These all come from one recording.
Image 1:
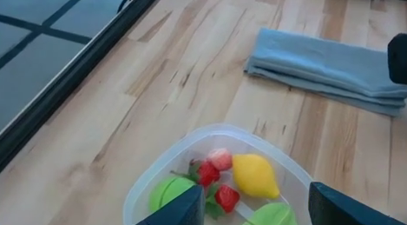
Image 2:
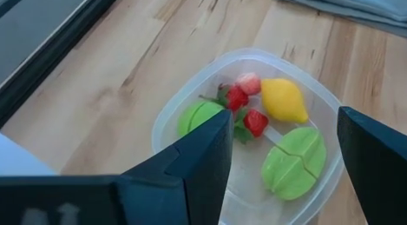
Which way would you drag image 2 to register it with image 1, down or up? down
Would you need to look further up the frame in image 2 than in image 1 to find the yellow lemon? yes
